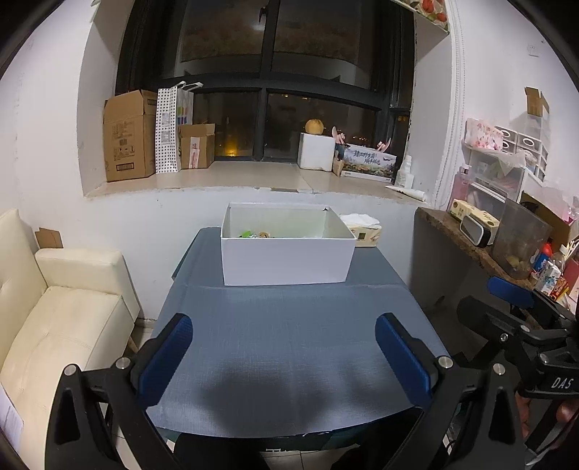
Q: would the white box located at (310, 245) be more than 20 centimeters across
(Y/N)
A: Y
